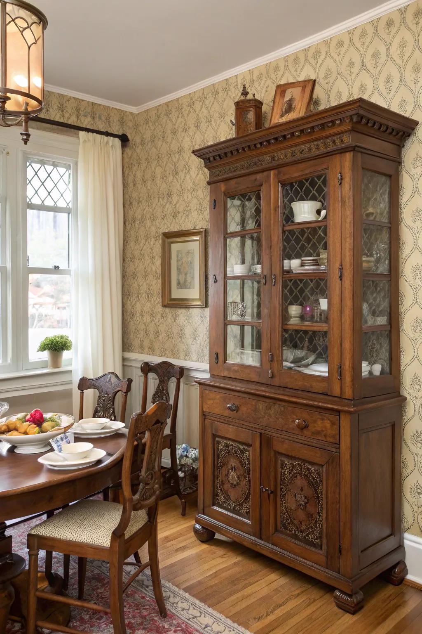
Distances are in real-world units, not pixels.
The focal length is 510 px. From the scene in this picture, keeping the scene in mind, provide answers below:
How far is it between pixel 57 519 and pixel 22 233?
232 cm

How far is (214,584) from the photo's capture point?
101 inches

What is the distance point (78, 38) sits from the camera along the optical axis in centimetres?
307

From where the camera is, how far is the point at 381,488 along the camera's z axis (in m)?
2.49

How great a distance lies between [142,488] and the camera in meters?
2.08

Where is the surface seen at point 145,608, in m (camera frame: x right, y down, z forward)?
(-0.30, 1.34, 2.35)

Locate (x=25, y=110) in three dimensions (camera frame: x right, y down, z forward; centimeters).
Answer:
(-69, -77, 191)

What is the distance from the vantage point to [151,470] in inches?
84.0

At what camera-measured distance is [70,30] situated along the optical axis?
9.77 feet

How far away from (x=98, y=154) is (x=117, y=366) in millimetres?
1714

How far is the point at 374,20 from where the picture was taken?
270 centimetres

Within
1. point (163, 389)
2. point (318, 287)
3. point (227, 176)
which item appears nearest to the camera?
point (318, 287)

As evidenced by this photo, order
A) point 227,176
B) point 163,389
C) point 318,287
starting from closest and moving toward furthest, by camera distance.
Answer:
point 318,287, point 227,176, point 163,389

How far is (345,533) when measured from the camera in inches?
90.9

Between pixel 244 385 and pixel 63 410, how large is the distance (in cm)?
186

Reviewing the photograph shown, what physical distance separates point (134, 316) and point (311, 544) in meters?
2.43

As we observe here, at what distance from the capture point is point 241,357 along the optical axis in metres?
2.90

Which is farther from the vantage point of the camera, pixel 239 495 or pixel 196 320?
pixel 196 320

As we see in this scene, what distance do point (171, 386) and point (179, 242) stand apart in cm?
110

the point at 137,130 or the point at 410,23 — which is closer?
the point at 410,23

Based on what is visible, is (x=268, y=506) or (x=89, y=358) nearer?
(x=268, y=506)

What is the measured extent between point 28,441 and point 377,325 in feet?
5.60

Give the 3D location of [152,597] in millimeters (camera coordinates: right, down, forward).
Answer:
(-278, 1338, 2432)
